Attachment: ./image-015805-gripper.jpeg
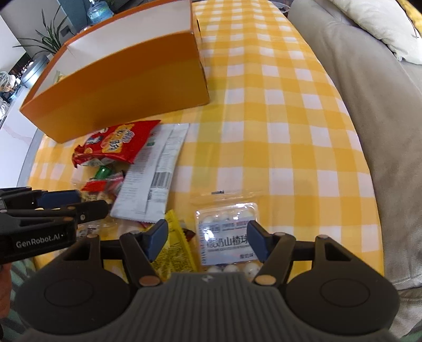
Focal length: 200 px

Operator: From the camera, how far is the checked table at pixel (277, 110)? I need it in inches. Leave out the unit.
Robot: 9.3
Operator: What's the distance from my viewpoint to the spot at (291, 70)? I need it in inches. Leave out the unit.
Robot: 10.4
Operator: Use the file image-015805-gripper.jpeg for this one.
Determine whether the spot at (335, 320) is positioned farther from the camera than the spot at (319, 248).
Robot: no
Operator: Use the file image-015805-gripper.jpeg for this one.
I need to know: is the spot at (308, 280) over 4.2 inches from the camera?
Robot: no
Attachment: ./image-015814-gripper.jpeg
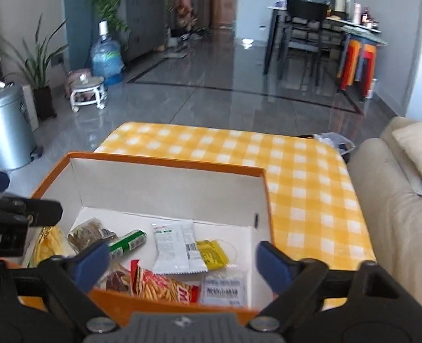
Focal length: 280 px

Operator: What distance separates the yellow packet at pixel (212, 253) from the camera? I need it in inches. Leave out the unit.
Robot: 14.1
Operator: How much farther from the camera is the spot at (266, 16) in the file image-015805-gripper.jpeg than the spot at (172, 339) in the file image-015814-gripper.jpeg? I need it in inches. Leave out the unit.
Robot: 12.2
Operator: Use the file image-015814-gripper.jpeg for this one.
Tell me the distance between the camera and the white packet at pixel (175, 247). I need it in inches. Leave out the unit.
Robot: 13.6
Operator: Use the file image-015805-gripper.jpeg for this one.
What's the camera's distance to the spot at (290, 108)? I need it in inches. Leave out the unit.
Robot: 9.2
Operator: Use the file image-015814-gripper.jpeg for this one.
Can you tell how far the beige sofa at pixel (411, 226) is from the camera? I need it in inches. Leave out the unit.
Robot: 19.6
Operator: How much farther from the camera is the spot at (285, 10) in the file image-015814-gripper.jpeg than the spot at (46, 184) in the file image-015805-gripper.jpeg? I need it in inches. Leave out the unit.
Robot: 82.2
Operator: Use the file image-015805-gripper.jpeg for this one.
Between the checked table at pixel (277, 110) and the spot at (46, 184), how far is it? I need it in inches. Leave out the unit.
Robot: 15.2
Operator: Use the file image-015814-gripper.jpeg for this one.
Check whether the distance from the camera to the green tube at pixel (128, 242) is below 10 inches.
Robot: no
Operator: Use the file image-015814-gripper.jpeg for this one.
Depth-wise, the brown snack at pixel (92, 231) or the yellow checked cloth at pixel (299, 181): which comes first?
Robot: brown snack
